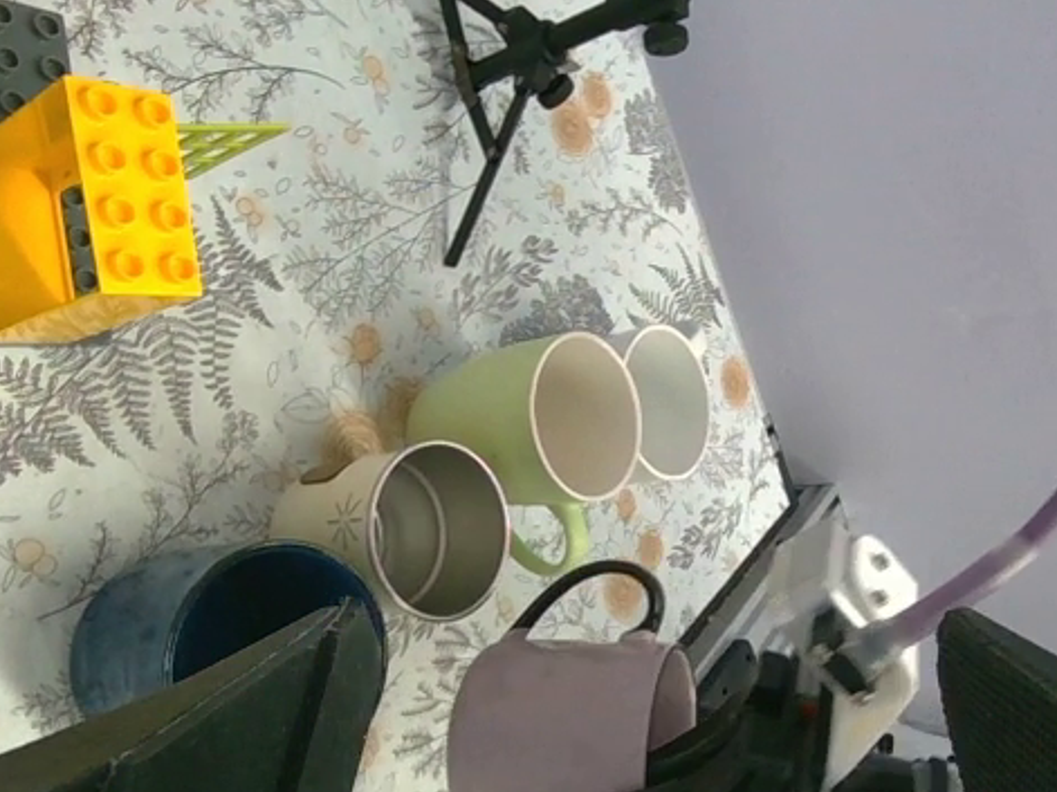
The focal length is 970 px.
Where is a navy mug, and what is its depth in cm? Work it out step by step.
Location: (153, 620)
Edge pixels: (73, 649), (358, 575)
Span in the image = sqrt((358 - 73)^2 + (649 - 575)^2) = 294 px
True span: about 10.7 cm
Depth = focal length * true span / span in the image = 970 * 10.7 / 294 = 35.3 cm
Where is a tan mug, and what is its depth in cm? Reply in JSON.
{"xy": [405, 512], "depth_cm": 46.5}
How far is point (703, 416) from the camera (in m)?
0.568
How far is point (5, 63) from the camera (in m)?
0.353
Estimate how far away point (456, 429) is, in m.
0.466
